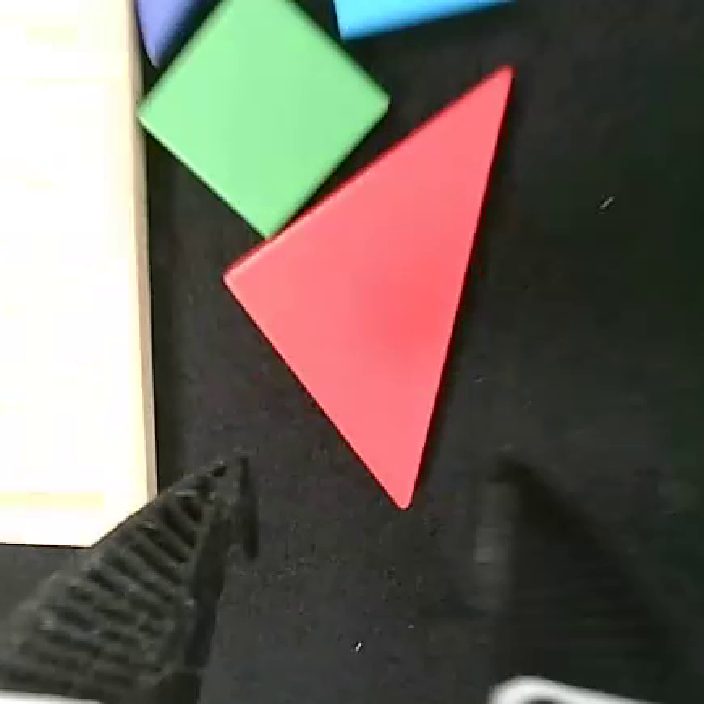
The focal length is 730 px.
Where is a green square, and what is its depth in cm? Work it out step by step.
Pixel: (264, 106)
Edges: (190, 39), (334, 170)
Span in the image = √((334 - 190)² + (170 - 39)²) = 195 px
Real span ≈ 3.7 cm
Distance from the camera = focal length · real span / span in the image = 730 · 3.7 / 195 = 13.9 cm
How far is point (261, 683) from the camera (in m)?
0.200
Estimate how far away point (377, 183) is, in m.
0.150
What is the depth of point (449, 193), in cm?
15.0
